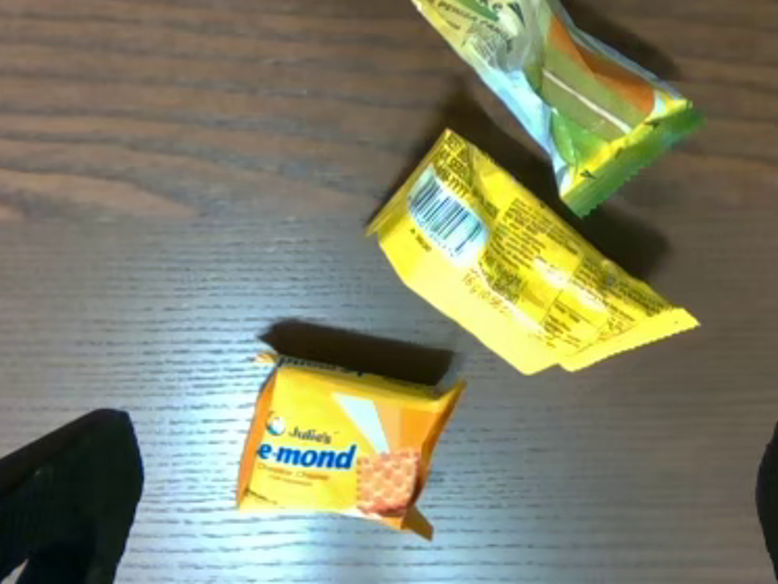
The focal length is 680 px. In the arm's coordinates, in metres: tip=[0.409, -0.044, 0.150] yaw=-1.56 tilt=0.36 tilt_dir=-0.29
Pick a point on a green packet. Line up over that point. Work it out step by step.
Green packet: at (524, 32)
Where the gripper would land: (398, 263)
Offset right in the image ≈ 0.039 m
Offset up in the image ≈ 0.076 m
Image right, in the arm's axes = (cos(yaw), sin(yaw)) = (cos(-1.56), sin(-1.56)) = (0.011, -1.000)
Image up, in the arm's axes = (-sin(yaw), cos(yaw)) = (1.000, 0.011)
Move = offset right * image right + offset up * image up = 0.039 * (0.011, -1.000) + 0.076 * (1.000, 0.011) = (0.076, -0.038) m
Target = tip + move = (0.409, -0.044) + (0.076, -0.038) = (0.485, -0.082) m
Distance to move = sqrt(0.076^2 + (-0.038)^2) = 0.085 m
Lined up before the move (within 0.02 m)? 0.085 >= 0.02, so no
